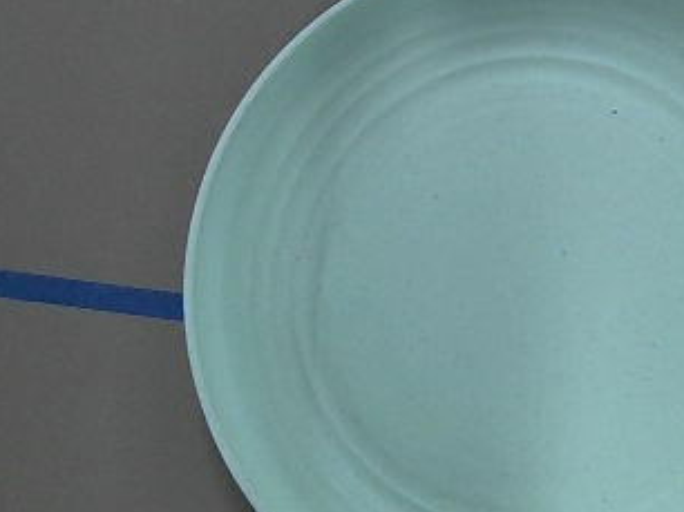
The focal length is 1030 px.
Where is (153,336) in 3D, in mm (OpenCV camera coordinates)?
(-68, 29, 382)

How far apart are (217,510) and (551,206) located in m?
0.16

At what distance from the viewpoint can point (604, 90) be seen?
35.1cm

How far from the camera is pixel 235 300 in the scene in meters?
0.35

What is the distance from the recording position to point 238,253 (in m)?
0.35

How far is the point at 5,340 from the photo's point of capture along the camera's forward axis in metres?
0.39

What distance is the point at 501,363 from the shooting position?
1.154 feet

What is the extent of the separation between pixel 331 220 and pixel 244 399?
0.224ft

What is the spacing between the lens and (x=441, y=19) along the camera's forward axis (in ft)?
1.15

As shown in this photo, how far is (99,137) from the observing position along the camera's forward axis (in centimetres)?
39.0

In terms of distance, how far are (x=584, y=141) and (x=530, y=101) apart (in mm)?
23

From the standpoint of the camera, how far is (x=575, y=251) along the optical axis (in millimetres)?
350

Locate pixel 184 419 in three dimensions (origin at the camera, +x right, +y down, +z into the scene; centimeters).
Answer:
(-5.6, 5.9, 37.8)

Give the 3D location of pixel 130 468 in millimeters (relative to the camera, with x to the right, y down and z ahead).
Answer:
(-76, 77, 380)

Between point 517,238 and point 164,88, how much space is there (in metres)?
0.14

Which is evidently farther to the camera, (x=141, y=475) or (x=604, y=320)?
(x=141, y=475)

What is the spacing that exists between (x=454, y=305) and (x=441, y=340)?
0.01m

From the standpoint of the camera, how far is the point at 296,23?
37.9cm

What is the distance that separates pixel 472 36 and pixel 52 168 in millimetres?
161

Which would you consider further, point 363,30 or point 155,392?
point 155,392

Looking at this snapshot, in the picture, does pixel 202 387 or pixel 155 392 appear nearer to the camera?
pixel 202 387
